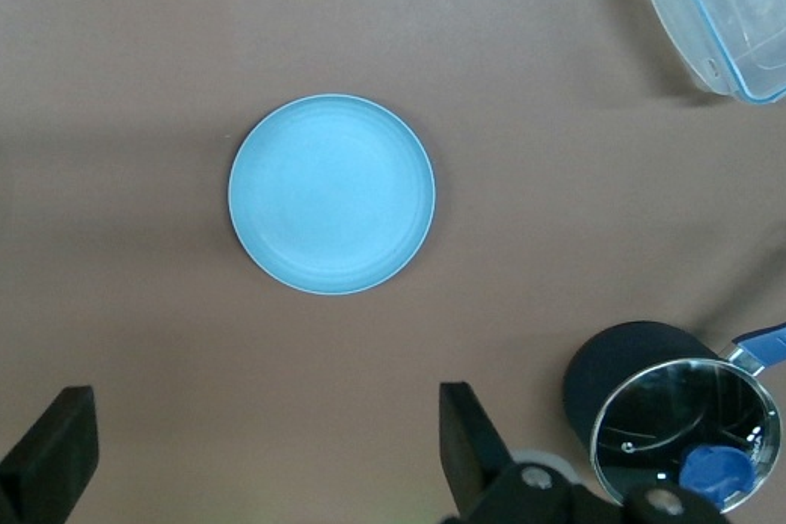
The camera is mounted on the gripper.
gripper tip distance to the blue plate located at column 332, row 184 (inches) = 17
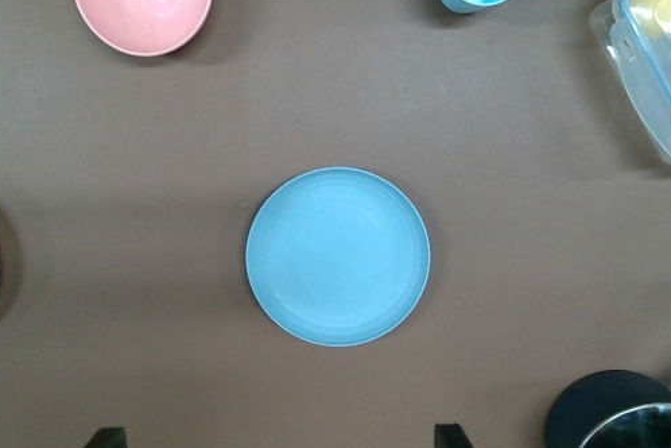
gripper tip distance to the blue plate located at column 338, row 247 (inches) = 17
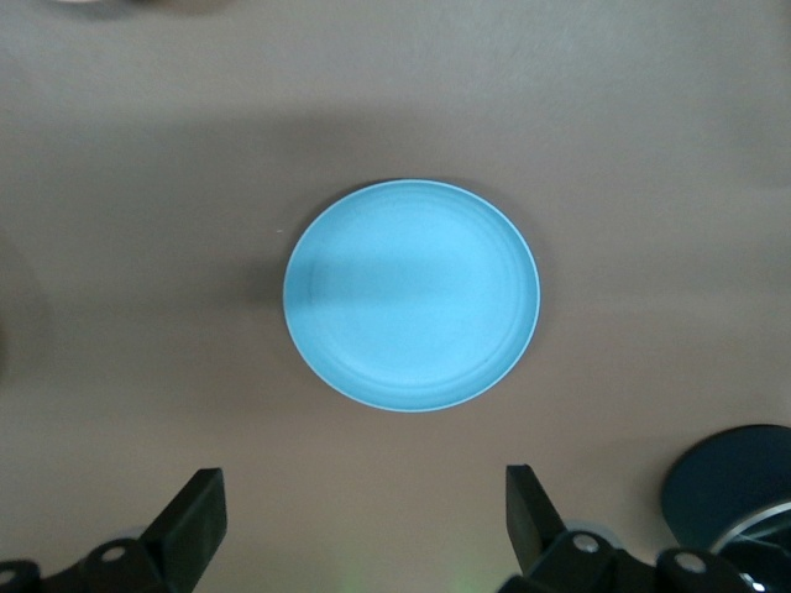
gripper tip distance to the blue plate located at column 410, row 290 (inches) = 9
